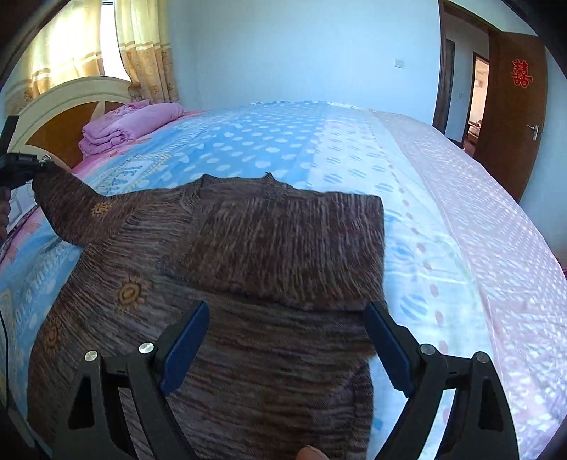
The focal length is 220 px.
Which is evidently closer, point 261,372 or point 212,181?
point 261,372

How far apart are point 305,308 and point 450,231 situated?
0.798 ft

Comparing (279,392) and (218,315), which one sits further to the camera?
(218,315)

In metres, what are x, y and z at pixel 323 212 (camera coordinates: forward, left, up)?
(0.257, -0.045, 0.037)

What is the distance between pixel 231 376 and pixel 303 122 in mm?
724

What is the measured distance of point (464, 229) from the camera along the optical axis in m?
0.248

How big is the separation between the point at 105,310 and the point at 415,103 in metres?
2.423

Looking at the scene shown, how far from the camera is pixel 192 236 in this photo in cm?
24.8

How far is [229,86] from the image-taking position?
1.761 metres

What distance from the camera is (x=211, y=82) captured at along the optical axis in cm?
173.9

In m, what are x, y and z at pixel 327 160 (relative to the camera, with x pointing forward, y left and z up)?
(0.396, -0.081, 0.162)

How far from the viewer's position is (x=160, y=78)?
112.6 cm

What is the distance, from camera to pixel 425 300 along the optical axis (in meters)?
0.175

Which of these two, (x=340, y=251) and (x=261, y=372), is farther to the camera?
(x=340, y=251)

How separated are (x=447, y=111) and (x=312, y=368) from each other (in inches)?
165.38

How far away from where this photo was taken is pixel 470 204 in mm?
295

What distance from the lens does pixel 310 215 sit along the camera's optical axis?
258mm

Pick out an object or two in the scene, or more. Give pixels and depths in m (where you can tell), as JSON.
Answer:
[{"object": "brown knit sweater", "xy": [248, 269], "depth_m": 0.207}, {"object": "brown door", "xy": [514, 106]}]
